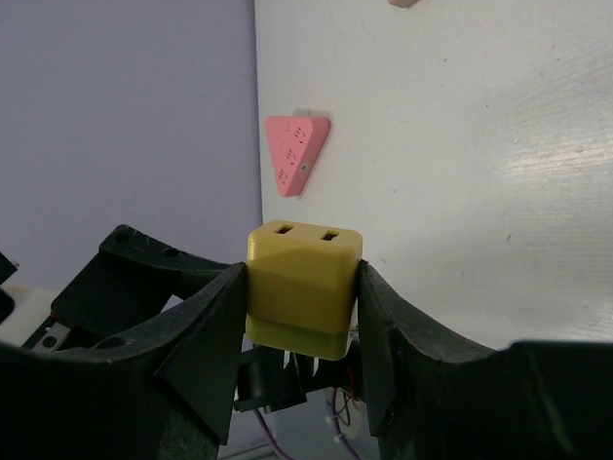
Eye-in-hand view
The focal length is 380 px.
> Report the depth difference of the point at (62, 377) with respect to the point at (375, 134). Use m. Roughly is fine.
about -0.41 metres
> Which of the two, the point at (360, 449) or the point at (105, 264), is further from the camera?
the point at (360, 449)
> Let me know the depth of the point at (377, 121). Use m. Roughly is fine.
about 0.46 metres
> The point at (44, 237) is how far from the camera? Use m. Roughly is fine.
about 0.63 metres
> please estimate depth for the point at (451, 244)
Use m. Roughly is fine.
about 0.36 metres
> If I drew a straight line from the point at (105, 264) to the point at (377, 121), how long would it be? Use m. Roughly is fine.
about 0.34 metres
